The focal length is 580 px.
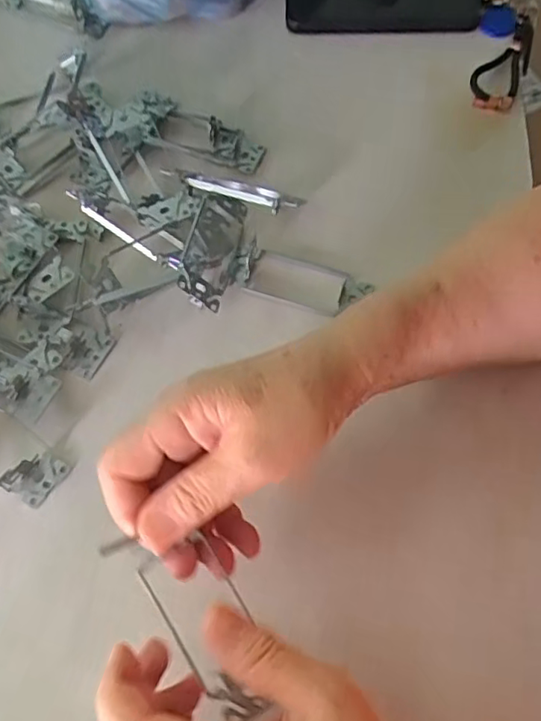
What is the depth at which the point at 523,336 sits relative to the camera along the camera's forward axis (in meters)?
0.34

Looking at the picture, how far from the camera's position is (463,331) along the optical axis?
0.32 metres

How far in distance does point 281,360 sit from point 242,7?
392mm

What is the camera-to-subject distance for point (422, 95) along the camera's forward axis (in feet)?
1.82

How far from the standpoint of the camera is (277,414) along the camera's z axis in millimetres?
261

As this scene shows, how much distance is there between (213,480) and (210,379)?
0.05 metres

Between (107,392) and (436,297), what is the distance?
0.728 feet

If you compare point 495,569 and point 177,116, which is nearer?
point 495,569

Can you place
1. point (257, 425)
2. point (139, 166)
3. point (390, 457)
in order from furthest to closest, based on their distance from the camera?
1. point (139, 166)
2. point (390, 457)
3. point (257, 425)

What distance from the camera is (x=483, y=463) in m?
0.35

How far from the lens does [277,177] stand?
1.537 ft

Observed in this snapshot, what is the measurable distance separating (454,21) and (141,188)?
29.1 cm

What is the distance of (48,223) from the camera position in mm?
447

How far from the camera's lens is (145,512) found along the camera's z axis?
271mm

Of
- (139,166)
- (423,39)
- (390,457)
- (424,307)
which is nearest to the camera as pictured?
(424,307)

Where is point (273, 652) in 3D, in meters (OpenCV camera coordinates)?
(0.001, 0.125, 0.240)

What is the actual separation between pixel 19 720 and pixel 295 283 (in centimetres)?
31.5

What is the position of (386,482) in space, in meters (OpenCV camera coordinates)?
(0.071, 0.075, 0.346)

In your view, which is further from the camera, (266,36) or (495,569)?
(266,36)

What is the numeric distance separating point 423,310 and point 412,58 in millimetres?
331

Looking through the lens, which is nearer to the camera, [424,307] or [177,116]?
[424,307]

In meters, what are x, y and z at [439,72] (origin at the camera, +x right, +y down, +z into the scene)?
(0.152, -0.256, 0.538)

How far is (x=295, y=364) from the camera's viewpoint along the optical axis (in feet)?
0.91
